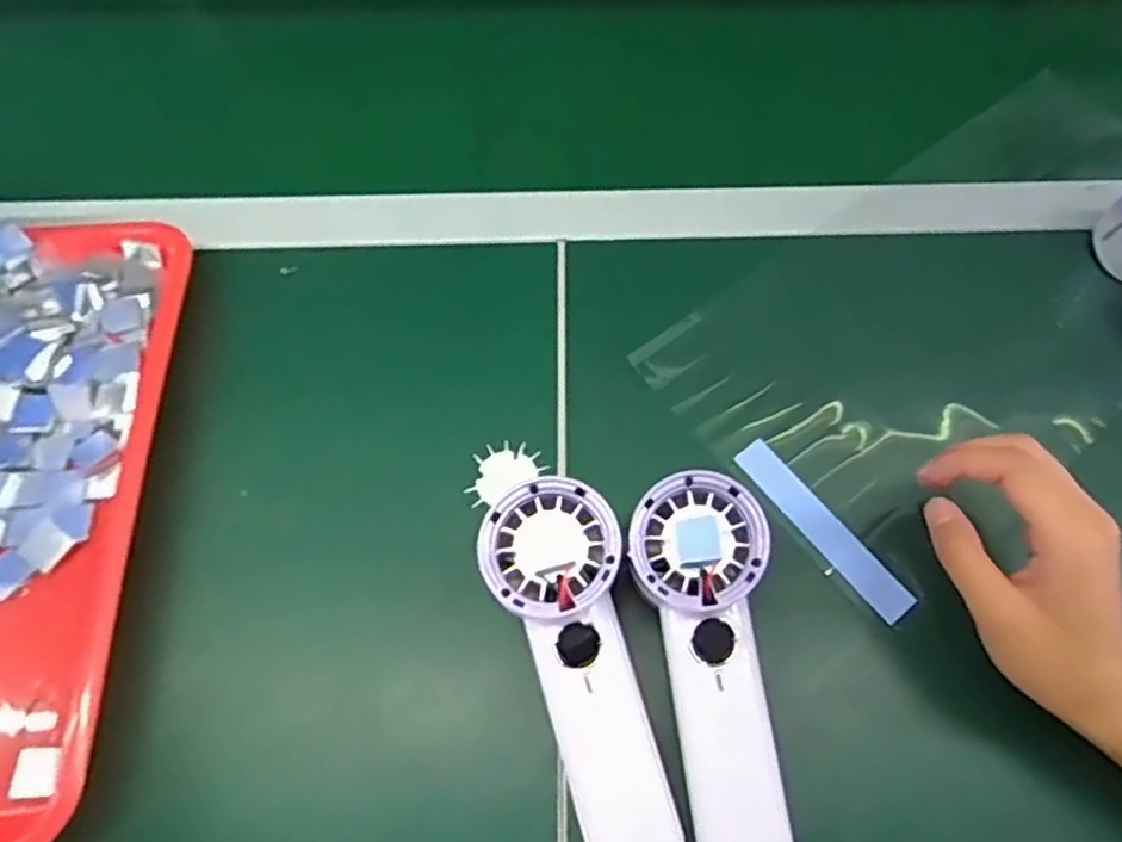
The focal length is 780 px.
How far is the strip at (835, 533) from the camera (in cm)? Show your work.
Opposite edges: (744, 449), (905, 615)
True span ≈ 12.4 cm
Apparent span = √((905 − 744)² + (615 − 449)²) = 231 px
Depth = focal length × true span / apparent span = 780 × 12.4 / 231 = 41.9 cm
